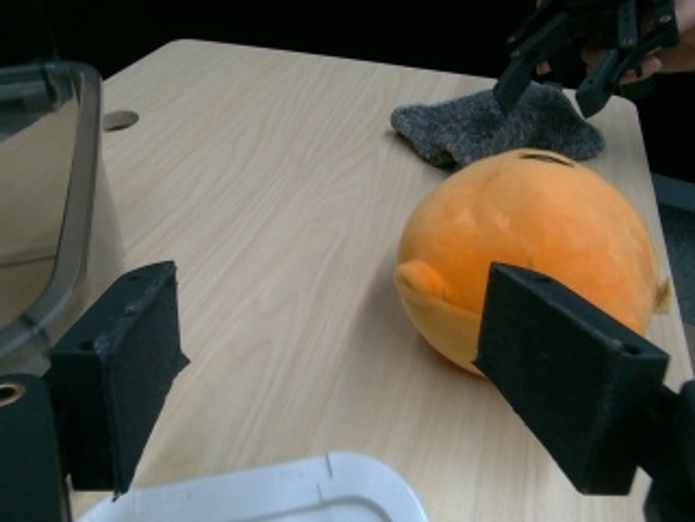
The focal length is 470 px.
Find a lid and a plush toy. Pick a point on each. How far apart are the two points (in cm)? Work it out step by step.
Lid: at (285, 501), depth ≈ 21.5 cm
Plush toy: at (533, 249), depth ≈ 21.1 cm
Gap across the image ≈ 16.0 cm
Depth gap = 21.5 - 21.1 = 0.4 cm
Total distance = sqrt(gap across the image^2 + depth gap^2) = sqrt(16.0^2 + 0.4^2) = 16.0 cm
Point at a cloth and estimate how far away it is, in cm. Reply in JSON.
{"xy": [489, 122], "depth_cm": 41.0}
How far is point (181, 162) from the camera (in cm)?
44.6
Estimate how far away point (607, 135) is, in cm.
46.1
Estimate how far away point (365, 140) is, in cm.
46.8
